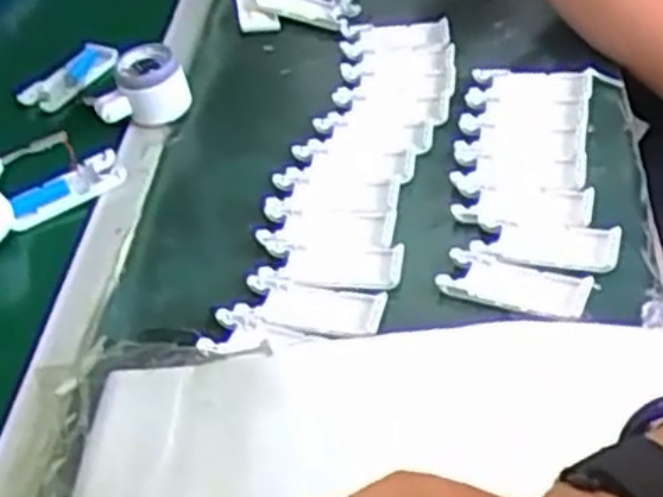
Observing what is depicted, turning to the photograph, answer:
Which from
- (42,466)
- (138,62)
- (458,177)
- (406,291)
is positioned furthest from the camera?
(138,62)

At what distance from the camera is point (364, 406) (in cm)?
64.8

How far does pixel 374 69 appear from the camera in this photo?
91.8 cm

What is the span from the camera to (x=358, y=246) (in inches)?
29.34

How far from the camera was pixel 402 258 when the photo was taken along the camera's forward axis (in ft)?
2.406

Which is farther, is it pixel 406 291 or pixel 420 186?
pixel 420 186

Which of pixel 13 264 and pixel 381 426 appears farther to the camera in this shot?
pixel 13 264

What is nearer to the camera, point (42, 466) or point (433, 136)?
point (42, 466)

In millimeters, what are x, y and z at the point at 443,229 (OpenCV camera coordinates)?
(85, -14, 752)

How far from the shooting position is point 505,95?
0.860 m

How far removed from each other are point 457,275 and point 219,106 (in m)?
0.342

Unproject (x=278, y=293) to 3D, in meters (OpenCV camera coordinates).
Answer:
(-0.038, 0.033, 0.719)

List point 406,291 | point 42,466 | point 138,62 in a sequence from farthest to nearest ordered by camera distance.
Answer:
point 138,62, point 406,291, point 42,466

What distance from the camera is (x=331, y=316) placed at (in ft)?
2.309

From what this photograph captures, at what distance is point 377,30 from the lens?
92.5 centimetres

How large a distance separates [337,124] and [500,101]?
143 millimetres

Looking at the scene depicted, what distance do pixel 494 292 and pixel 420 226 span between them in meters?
0.089

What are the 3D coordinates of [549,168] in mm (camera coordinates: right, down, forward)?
(174, -64, 789)

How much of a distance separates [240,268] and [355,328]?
0.099 meters

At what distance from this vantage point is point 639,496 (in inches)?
12.08

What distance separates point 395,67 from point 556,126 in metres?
0.167

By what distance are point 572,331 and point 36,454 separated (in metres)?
0.356

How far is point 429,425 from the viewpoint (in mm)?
647
